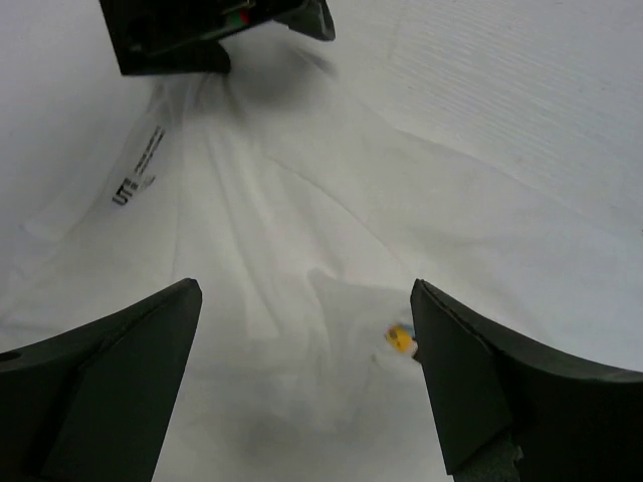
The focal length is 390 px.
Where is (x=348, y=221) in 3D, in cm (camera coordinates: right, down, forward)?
(1.8, -1.7, 26.6)

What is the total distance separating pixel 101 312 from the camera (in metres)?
0.28

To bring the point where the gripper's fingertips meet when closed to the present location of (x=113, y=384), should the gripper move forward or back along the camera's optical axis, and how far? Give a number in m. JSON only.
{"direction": "back", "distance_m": 0.061}

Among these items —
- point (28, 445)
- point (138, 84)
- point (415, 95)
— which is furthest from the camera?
point (138, 84)

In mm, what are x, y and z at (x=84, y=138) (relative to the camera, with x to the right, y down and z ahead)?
(-180, -83, 296)

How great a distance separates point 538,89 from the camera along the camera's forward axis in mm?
263

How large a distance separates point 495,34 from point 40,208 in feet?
1.16

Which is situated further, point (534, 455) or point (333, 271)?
point (333, 271)

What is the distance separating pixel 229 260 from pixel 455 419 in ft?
0.65

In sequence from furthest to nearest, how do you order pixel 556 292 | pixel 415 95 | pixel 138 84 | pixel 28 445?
pixel 138 84 → pixel 415 95 → pixel 556 292 → pixel 28 445

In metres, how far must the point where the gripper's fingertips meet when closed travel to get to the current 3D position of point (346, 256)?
0.12

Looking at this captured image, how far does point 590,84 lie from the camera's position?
10.24 inches

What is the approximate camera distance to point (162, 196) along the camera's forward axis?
0.28 m

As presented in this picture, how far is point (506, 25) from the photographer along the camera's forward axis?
10.63 inches

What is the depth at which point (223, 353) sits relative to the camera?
0.868ft

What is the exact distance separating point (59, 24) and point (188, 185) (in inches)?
6.91

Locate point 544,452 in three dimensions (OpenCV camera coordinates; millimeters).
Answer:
(37, 35, 65)

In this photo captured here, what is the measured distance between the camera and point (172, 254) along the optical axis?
0.906 feet

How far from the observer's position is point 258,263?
269 millimetres

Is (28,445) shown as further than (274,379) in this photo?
No

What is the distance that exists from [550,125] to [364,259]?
15.3 centimetres

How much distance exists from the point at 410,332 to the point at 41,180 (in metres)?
0.29

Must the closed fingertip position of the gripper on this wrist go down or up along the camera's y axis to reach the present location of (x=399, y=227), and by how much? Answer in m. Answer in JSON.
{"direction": "up", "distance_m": 0.030}

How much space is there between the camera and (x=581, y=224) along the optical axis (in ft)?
0.82

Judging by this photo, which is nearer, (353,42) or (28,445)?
(28,445)

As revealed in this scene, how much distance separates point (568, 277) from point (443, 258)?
7.9 centimetres

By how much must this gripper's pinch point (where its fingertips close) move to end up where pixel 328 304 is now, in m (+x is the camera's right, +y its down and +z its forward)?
(0.010, 0.022, 0.111)
